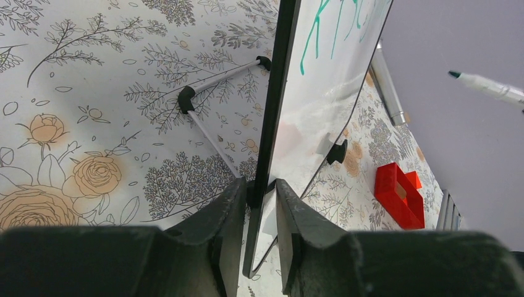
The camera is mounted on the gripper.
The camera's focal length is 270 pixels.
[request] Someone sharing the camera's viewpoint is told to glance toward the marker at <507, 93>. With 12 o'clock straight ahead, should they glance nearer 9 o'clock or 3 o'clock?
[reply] 3 o'clock
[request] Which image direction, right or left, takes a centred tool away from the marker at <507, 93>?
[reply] left
